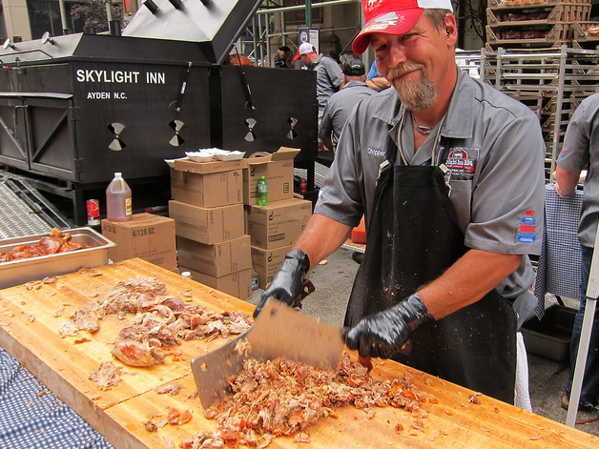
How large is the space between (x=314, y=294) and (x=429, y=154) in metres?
3.91

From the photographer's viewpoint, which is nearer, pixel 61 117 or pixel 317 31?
pixel 61 117

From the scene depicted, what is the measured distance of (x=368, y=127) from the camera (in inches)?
95.7

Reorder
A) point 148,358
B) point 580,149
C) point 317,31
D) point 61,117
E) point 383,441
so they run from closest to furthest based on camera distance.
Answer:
point 383,441 < point 148,358 < point 580,149 < point 61,117 < point 317,31

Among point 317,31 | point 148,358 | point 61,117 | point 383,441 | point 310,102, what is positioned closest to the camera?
point 383,441

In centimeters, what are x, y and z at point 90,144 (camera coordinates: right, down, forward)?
(-187, -71, 487)

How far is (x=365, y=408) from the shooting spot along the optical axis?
1844 millimetres

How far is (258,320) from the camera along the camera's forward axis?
197 cm

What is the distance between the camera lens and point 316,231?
2.50 meters

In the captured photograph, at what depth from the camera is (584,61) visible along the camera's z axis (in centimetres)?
937

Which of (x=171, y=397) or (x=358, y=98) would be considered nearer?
(x=171, y=397)

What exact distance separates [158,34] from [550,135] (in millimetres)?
6215

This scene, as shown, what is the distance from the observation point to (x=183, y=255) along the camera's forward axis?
5863 mm

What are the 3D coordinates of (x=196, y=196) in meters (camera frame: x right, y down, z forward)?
(-1.03, -0.27, 5.43)

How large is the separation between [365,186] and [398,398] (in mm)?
952

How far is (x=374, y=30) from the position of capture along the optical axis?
201 cm

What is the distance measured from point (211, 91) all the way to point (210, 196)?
1229mm

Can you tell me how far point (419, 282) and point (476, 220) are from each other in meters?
0.34

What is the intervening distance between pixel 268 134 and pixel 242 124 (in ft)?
1.39

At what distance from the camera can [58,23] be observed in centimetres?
2398

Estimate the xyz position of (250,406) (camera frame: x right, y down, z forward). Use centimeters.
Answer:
(-16, 60, 179)

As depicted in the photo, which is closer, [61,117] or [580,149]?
[580,149]

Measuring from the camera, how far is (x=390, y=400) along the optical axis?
1.88 metres
